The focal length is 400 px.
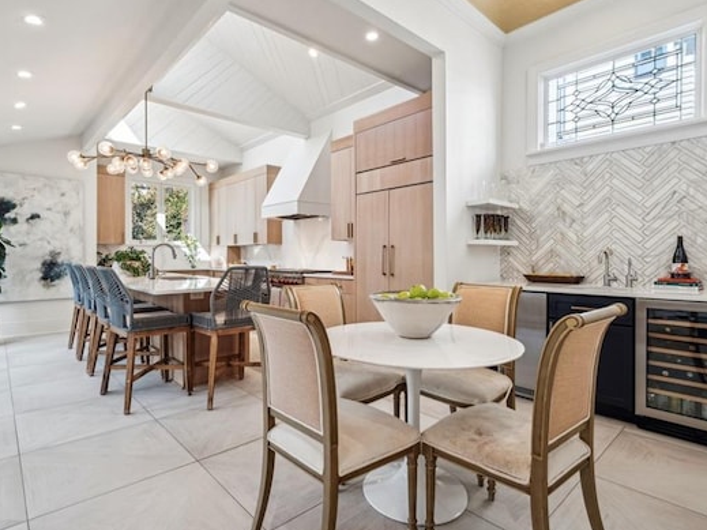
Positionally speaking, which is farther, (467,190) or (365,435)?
(467,190)

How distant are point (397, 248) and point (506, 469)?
248cm

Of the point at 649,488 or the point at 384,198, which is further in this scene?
the point at 384,198

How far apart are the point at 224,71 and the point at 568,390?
5458 millimetres

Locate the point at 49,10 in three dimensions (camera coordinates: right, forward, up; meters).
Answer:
(-1.85, 2.35, 1.55)

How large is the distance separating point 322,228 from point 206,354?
2979 mm

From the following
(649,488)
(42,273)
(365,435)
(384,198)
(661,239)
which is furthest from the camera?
(42,273)

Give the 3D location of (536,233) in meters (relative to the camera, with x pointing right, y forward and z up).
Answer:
(1.60, 3.55, 0.28)

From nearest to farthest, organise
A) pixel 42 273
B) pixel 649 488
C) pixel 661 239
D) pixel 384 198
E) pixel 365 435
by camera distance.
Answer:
pixel 365 435, pixel 649 488, pixel 661 239, pixel 384 198, pixel 42 273

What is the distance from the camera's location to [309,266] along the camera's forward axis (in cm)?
615

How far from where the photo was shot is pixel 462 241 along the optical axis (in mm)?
3275

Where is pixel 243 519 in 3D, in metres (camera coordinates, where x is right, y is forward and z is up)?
(-0.47, 1.67, -1.08)

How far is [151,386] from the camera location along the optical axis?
10.9 feet

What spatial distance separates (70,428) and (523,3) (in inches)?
177

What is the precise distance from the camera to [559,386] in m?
1.25

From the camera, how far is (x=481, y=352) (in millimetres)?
1529

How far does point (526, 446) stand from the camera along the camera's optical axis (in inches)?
53.2

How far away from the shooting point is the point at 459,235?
3244mm

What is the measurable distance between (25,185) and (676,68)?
7.21 metres

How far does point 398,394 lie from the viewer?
2.17 metres

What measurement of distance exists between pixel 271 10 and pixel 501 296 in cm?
263

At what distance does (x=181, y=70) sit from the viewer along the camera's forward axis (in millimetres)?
4864

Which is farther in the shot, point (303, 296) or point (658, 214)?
point (658, 214)
